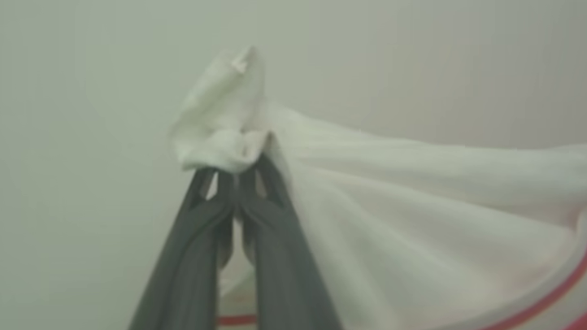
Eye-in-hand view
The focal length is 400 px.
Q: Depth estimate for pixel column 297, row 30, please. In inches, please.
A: 12.1 in
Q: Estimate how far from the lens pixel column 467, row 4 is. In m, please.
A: 0.336 m
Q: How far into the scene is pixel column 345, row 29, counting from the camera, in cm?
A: 31.7 cm
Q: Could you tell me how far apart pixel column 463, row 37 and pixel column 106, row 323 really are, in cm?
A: 34.9 cm
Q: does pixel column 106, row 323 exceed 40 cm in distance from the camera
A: No
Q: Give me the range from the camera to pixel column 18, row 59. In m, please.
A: 0.252 m
